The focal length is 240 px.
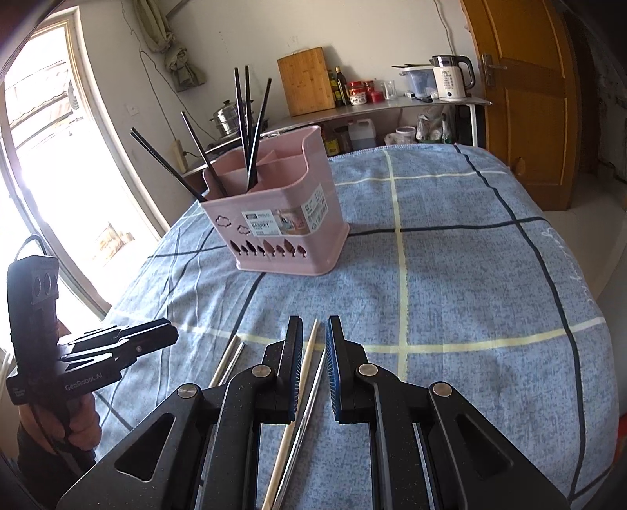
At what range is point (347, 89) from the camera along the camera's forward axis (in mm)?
1183

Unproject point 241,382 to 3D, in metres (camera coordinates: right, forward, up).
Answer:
(-0.023, 0.070, -0.039)

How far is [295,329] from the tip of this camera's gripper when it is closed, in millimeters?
27

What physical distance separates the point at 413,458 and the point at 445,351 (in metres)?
0.145

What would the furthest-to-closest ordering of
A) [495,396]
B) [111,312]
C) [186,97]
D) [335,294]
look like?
[186,97] → [111,312] → [335,294] → [495,396]

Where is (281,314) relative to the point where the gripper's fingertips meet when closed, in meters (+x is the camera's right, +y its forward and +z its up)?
(-0.033, 0.112, -0.016)

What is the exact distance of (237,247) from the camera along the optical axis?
0.304 m

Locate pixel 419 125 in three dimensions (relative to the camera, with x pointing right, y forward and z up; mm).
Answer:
(622, 1126, 797)

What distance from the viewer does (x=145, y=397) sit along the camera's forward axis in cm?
20.0

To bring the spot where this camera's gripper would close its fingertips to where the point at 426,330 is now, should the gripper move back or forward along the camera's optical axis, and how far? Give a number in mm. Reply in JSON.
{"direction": "forward", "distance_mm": 48}

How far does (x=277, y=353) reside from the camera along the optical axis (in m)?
0.090

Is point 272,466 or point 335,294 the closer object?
point 272,466

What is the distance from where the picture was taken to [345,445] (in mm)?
132

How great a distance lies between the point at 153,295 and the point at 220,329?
7.81 inches

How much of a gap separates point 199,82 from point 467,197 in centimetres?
188.2

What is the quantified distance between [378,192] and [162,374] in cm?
39.4

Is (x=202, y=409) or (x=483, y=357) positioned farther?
(x=483, y=357)

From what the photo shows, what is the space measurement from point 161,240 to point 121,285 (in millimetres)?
2371

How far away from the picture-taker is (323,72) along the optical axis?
3.673 feet

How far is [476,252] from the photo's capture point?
0.213m

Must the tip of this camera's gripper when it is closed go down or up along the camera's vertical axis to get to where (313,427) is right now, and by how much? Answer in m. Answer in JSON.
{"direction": "down", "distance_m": 0.085}

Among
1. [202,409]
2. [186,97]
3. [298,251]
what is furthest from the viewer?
[186,97]

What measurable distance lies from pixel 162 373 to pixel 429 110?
1488mm

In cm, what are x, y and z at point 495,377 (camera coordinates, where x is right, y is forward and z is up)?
(13.6, 12.5, -8.4)

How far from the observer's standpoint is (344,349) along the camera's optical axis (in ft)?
0.299

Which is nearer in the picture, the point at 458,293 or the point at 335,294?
the point at 458,293

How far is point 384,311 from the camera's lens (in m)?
0.205
